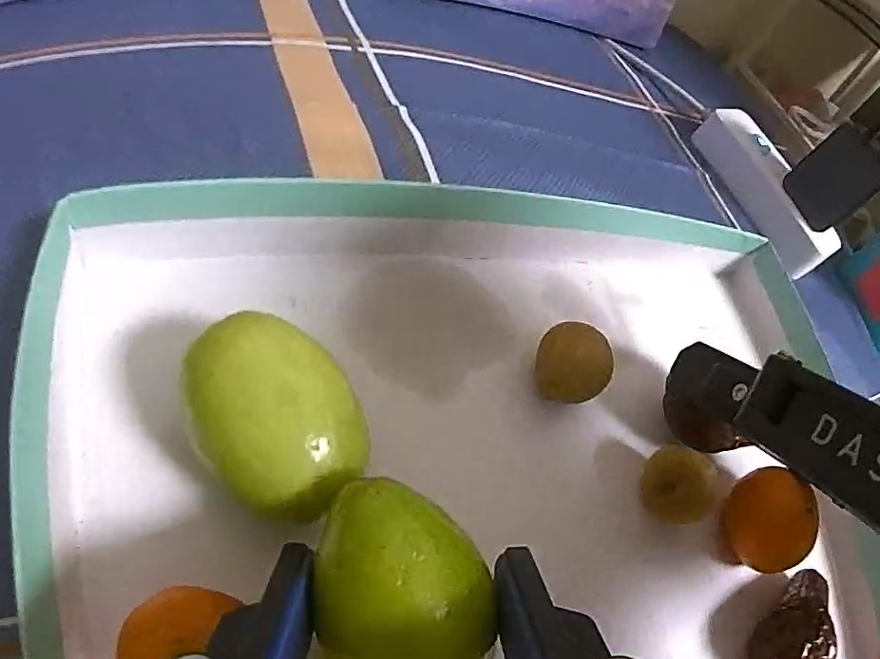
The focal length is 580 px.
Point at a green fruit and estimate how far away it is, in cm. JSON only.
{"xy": [275, 413], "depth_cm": 12.0}
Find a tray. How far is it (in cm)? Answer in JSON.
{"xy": [433, 290], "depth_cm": 18.9}
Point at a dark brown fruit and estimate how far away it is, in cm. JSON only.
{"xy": [793, 649], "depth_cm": 14.7}
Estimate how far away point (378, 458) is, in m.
0.159
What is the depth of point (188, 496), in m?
0.139
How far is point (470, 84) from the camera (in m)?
0.251
